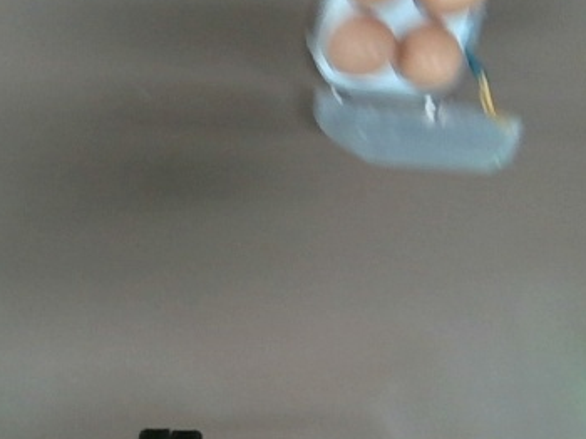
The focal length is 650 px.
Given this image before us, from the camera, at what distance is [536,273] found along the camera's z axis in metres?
0.610

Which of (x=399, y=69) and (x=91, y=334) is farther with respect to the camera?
(x=91, y=334)

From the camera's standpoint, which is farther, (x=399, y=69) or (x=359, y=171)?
(x=359, y=171)

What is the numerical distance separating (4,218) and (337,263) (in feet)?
0.890

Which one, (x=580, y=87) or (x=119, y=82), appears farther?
(x=580, y=87)

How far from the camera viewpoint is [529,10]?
1.566ft

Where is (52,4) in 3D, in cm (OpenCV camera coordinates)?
(-15.4, -13.9, 40.1)

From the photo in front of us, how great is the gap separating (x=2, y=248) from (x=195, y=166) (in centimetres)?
16.4

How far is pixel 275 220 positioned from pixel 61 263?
0.572ft

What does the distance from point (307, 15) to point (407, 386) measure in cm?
38.0

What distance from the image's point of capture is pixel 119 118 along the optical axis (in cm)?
44.9

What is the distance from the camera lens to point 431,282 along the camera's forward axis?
58.9 centimetres

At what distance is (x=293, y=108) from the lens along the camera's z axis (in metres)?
0.476

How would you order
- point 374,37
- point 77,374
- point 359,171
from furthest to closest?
point 77,374 → point 359,171 → point 374,37

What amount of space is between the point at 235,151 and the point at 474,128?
0.184 meters

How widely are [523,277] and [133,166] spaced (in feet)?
1.185

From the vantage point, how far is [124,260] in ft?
1.672

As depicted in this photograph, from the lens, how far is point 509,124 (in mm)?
522

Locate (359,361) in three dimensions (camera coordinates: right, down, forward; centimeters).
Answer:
(6.0, 13.3, 62.1)

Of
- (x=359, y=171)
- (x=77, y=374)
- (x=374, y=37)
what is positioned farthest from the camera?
(x=77, y=374)

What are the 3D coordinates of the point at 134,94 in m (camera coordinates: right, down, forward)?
(-0.111, -0.087, 0.443)

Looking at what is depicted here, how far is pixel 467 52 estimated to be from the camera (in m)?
0.479

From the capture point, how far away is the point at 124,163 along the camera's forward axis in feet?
1.534
